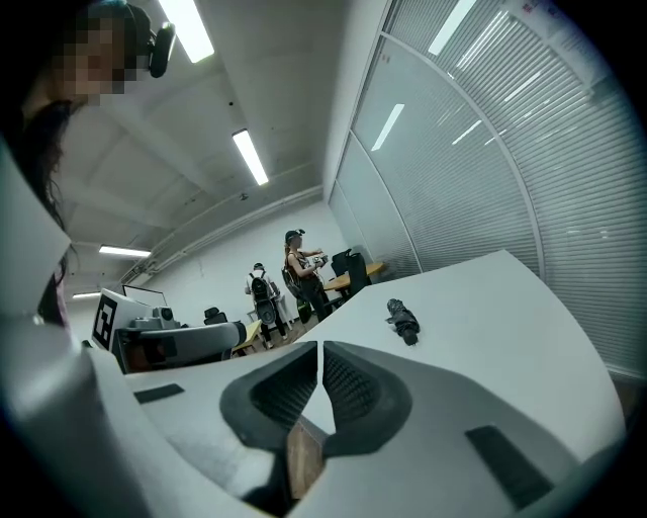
- At what distance from the camera does the spot at pixel (429,216) appear? Answer in a sentence.
- Measured from the camera, the spot at pixel (429,216) is 1.05 meters away.
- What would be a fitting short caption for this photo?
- Gripper over a white table in an office
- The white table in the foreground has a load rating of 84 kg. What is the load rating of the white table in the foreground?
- 84 kg
- Is the point seen at (404,320) less than 0.17 meters away from where the picture was taken? True or false?
- false
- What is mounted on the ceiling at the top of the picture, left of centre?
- A lit rectangular light
- How far is the spot at pixel (385,280) from me, looking through this camera? Answer in a sentence.
- Measured from the camera, the spot at pixel (385,280) is 2.21 meters away.
- how much further back is the spot at pixel (327,273) compared to the spot at pixel (375,187)
Answer in a sentence.
- How much farther the spot at pixel (327,273) is than the spot at pixel (375,187) from the camera: 1.81 meters.
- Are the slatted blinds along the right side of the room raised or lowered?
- Lowered
